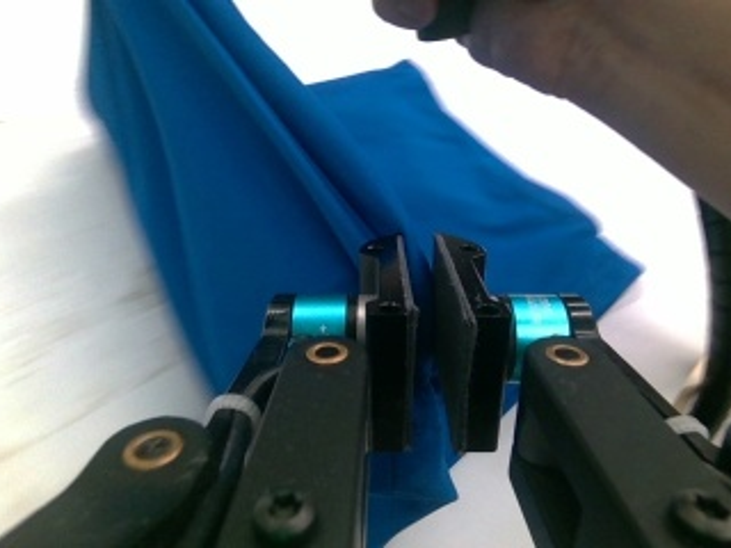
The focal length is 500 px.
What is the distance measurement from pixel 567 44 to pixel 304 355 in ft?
0.408

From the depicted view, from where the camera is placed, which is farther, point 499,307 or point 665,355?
point 665,355

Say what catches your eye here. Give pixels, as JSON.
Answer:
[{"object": "blue cloth", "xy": [234, 195]}]

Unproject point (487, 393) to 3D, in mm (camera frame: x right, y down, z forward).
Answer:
(22, 21, 87)

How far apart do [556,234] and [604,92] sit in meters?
0.150

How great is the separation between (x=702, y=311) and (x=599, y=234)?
2.95 inches

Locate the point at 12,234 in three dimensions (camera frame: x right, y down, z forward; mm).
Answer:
(-140, -16, 198)

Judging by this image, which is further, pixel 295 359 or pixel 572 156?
pixel 572 156

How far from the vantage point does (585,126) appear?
40.9cm

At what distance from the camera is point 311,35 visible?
1.236 feet

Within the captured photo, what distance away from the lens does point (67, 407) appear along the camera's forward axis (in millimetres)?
162

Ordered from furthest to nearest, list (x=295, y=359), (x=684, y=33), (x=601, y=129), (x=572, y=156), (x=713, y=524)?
(x=601, y=129) > (x=572, y=156) > (x=684, y=33) > (x=295, y=359) > (x=713, y=524)

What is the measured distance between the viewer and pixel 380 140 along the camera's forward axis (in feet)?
0.985

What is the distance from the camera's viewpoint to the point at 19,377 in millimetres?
164

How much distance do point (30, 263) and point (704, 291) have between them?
14.12 inches

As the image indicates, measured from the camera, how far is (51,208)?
0.210 meters

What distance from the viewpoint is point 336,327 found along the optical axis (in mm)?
90

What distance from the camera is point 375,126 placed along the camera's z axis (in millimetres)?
306
